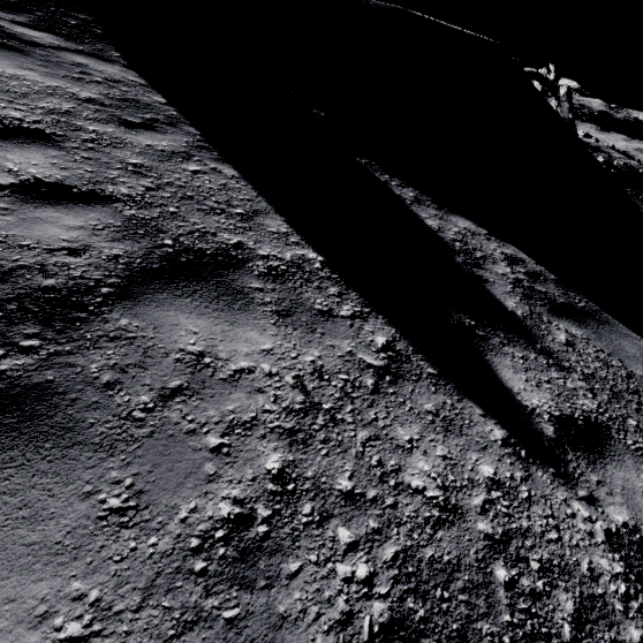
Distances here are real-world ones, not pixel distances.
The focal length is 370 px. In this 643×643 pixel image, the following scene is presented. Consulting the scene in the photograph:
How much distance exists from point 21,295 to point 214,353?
102cm

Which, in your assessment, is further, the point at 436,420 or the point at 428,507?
the point at 436,420

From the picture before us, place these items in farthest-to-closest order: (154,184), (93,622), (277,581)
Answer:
1. (154,184)
2. (277,581)
3. (93,622)

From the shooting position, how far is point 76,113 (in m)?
3.87

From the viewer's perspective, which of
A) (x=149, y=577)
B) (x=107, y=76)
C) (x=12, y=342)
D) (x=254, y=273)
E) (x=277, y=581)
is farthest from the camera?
(x=107, y=76)

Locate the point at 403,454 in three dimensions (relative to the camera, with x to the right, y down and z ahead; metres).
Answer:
(0.44, 0.71, 1.95)

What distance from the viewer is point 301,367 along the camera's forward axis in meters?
2.18

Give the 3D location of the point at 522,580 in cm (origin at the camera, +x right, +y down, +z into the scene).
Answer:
(90, 117, 163)

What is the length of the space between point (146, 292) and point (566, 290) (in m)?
5.23

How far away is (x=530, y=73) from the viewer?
20.1 m

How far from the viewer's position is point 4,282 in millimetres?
1883

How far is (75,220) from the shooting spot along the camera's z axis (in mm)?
2491

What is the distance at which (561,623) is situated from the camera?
1.54m

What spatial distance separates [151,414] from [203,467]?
35 cm

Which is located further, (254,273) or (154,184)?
(154,184)

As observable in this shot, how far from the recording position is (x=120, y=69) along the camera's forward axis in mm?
5834

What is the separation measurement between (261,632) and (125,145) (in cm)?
413

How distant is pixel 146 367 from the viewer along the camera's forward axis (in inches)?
70.9

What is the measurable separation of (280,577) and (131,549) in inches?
21.0

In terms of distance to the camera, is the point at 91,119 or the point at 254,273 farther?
the point at 91,119

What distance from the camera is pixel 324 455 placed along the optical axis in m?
1.77

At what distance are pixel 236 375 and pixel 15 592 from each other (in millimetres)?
1162

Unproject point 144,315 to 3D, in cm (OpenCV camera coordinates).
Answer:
(-101, -3, 206)
